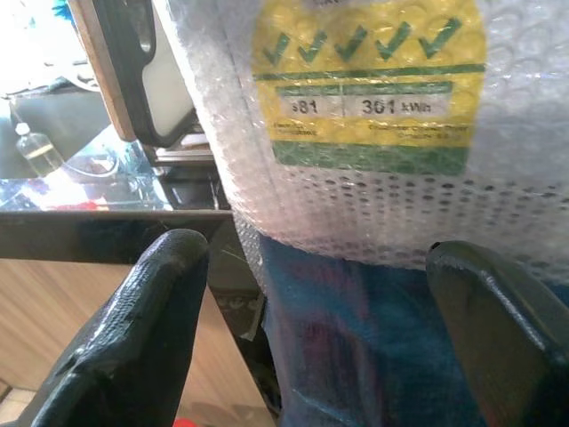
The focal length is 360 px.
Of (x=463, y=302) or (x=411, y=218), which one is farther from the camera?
(x=411, y=218)

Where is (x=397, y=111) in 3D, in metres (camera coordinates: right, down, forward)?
(0.040, -0.037, 0.131)

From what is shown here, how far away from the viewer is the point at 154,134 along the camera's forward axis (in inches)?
13.21

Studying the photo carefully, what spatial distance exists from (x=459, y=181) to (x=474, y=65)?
47 mm

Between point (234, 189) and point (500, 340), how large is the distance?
0.570ft

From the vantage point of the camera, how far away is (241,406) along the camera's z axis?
76.6 centimetres

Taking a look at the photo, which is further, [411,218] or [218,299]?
[218,299]

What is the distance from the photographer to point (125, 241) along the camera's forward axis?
0.453 metres

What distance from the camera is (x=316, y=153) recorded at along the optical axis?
6.27 inches

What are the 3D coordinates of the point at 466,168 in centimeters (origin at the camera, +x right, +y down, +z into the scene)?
(6.9, -1.7, 13.8)

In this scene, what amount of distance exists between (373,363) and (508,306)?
0.223 metres

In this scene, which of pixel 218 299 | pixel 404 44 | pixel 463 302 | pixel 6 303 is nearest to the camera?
pixel 463 302

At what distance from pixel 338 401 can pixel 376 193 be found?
0.247 m

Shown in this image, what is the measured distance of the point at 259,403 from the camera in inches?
28.89

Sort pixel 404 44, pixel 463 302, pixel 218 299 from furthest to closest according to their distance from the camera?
pixel 218 299
pixel 404 44
pixel 463 302

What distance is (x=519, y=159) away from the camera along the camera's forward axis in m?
0.129

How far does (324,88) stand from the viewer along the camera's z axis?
13.5cm

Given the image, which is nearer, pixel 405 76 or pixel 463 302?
pixel 463 302

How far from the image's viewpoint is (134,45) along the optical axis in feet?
0.957

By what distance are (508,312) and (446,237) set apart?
10.5cm

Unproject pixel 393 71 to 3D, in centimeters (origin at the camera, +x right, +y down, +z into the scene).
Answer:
(3.6, -4.8, 12.1)

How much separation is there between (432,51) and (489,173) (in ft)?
0.173

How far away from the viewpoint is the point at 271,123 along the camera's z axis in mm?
157
